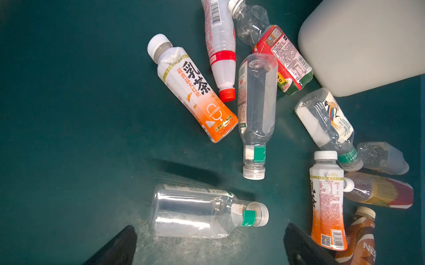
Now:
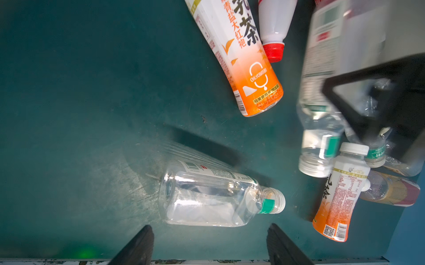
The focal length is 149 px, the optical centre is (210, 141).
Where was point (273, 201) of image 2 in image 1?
[254, 212]
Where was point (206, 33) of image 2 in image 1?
[174, 92]
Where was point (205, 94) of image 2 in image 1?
[182, 131]
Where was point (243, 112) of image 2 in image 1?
[211, 139]
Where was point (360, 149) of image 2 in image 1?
[329, 154]
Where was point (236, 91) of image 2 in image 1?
[202, 126]
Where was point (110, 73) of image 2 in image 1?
[112, 129]
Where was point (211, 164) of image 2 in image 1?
[194, 186]
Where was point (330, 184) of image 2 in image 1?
[314, 192]
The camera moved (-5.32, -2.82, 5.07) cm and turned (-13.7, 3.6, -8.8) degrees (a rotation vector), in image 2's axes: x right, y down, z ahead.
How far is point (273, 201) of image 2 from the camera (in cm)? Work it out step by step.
Match in image 1: (254, 212)
Lens distortion: small, but non-square pixels can throw off triangulation
Estimated depth ≈ 23.4 cm
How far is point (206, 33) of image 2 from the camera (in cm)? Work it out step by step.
Match in image 1: (174, 92)
Lens distortion: small, but non-square pixels can throw off triangulation
Estimated depth ≈ 16.8 cm
